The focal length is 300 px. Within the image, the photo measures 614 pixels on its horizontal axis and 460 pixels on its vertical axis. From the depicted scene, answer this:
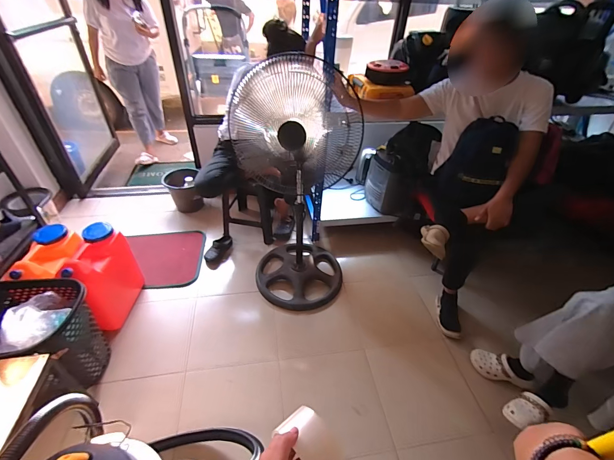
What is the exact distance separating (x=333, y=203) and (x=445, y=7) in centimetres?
127.0

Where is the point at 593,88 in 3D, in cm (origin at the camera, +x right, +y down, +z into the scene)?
(169.9, -84.1, 180.6)

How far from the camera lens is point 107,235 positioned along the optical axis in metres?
1.35

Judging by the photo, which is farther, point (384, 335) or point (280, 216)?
point (280, 216)

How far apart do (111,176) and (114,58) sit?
87.7cm

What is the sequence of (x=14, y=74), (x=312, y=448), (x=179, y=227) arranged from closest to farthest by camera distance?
(x=312, y=448) → (x=14, y=74) → (x=179, y=227)

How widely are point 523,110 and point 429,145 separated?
47.7cm

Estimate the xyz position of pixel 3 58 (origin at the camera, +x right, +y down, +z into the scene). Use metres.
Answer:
(-1.510, -0.854, 1.515)

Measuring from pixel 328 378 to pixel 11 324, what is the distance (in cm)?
114.5

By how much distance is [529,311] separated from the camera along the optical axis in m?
2.08

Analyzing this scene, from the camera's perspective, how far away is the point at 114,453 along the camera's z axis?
26.09 inches

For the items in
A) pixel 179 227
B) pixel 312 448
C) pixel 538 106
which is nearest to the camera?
pixel 312 448

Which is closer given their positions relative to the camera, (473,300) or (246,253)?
(246,253)

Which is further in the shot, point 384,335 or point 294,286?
point 294,286

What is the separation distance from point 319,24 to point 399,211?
1.08m

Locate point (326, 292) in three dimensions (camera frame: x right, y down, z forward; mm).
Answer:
(104, 333, 1627)

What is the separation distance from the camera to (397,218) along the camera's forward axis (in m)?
1.90

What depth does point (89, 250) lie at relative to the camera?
1284 millimetres

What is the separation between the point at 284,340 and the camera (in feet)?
4.74

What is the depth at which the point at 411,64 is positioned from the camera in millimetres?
1531

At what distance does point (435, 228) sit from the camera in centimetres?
126.7

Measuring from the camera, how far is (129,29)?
2188 millimetres

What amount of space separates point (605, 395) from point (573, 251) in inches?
42.84
